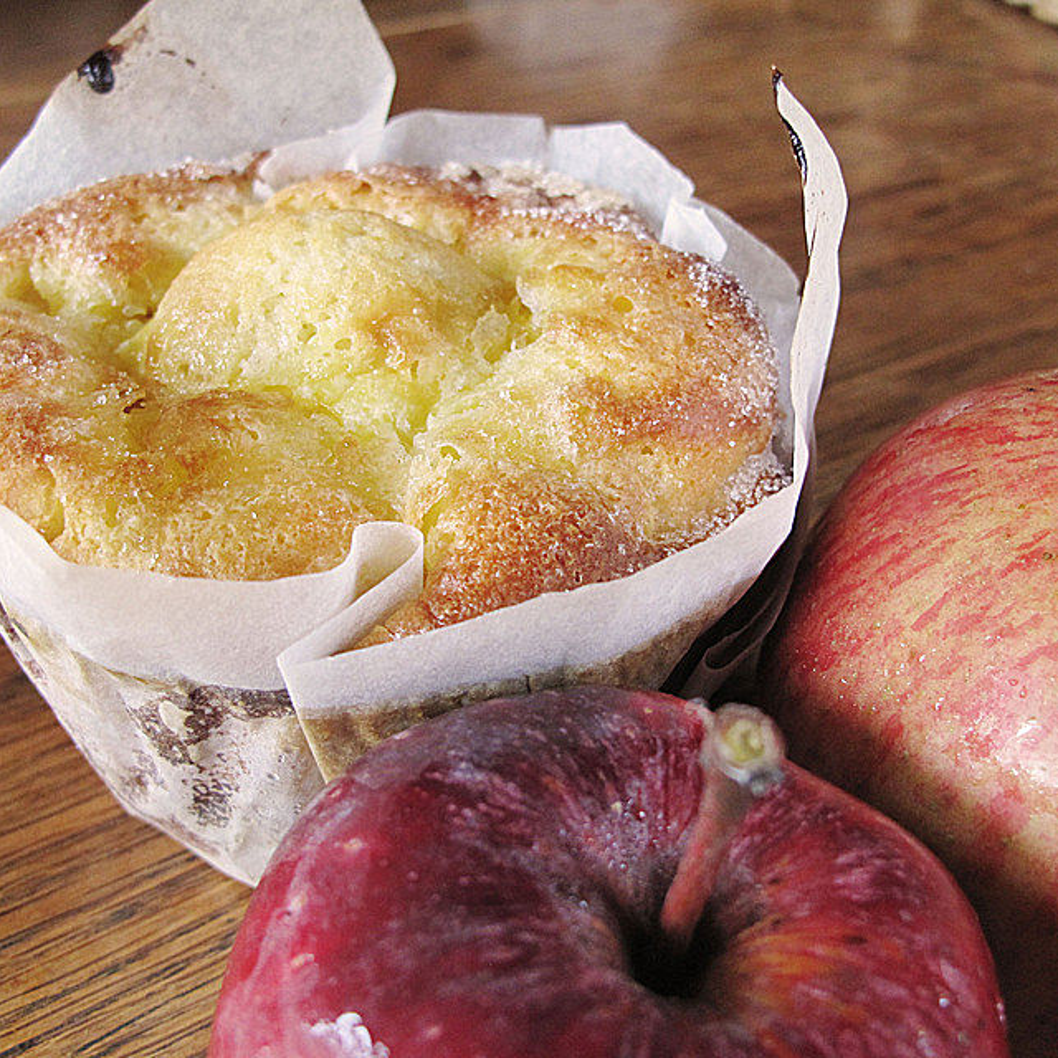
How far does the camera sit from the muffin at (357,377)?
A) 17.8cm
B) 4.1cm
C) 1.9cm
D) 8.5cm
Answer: A
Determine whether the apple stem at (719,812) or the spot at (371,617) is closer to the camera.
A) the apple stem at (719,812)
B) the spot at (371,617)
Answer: A
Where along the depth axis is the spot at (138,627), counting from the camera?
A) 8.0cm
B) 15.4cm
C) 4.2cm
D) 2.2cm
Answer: B
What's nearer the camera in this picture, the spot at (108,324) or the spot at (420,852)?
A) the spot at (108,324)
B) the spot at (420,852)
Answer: B
